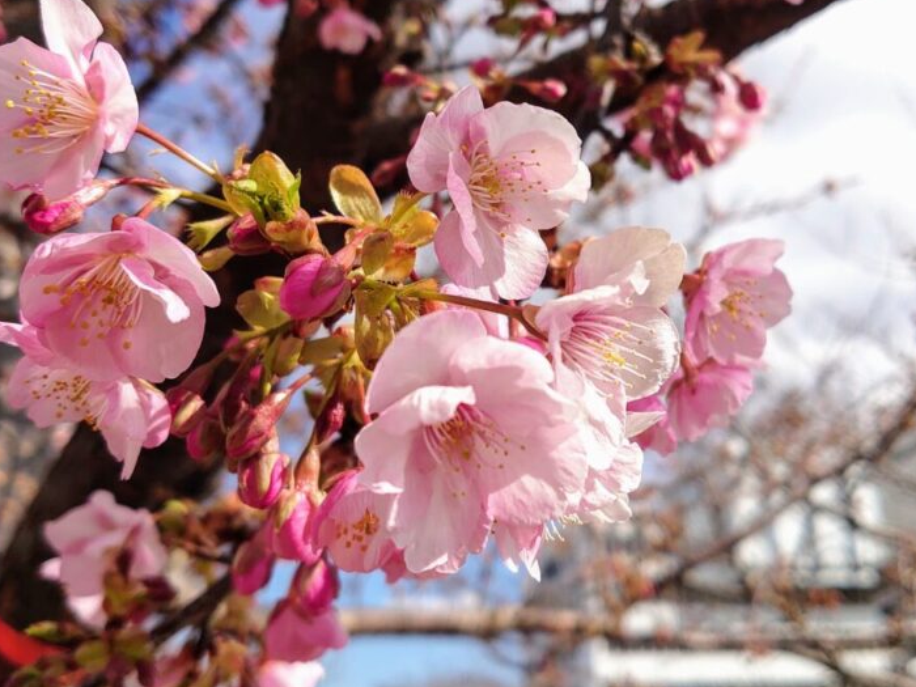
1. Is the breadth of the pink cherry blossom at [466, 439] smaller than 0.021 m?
no
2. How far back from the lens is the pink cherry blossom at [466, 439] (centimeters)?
Roughly 17.3 cm from the viewpoint.
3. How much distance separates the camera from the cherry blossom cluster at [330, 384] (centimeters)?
The depth is 18.6 cm.
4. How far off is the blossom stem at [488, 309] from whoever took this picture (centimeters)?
Somewhere near 17.6 cm.
